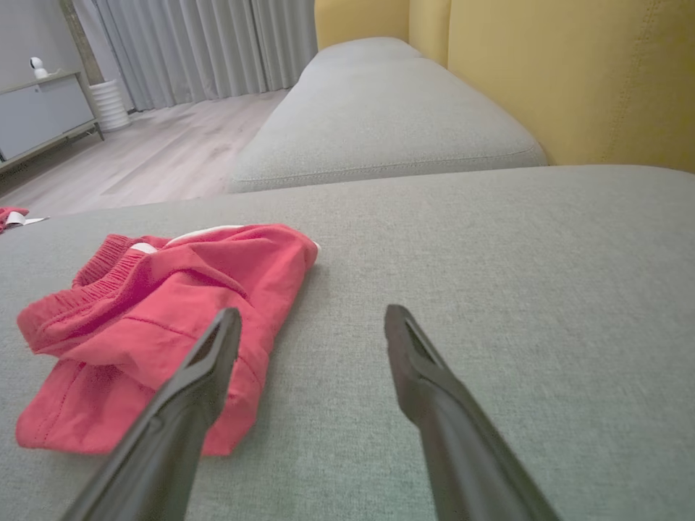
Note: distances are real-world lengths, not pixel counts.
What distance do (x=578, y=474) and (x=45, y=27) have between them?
385.0cm

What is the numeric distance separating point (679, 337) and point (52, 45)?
12.550 ft

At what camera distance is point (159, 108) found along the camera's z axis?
363.4 centimetres

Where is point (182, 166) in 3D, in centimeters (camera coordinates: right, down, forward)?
(-89.2, -50.8, 187.4)

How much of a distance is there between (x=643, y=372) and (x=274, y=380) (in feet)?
0.645

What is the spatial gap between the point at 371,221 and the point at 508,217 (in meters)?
0.117

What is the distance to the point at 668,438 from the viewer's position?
0.543ft

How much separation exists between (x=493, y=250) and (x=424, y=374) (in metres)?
0.227

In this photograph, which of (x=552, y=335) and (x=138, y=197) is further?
(x=138, y=197)

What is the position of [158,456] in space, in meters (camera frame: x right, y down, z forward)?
(-0.033, 0.034, 0.056)

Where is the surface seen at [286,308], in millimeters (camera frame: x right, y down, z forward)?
(-39, 31, 224)

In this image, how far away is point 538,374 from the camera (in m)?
0.195

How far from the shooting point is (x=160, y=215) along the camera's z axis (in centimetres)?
40.7

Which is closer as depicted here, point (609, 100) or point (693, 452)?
point (693, 452)

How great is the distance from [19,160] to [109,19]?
6.893ft

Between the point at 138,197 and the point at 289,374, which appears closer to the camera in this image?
the point at 289,374

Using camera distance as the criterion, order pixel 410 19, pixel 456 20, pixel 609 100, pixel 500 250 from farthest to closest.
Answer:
pixel 410 19 → pixel 456 20 → pixel 609 100 → pixel 500 250

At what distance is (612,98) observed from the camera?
51.8 centimetres

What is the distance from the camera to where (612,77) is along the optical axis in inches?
20.07

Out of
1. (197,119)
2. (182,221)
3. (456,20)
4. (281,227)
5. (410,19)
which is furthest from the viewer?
(197,119)

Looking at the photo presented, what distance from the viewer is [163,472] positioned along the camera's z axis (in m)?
0.055

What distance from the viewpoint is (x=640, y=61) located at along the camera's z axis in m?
0.479

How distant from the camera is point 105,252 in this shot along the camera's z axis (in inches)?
9.33
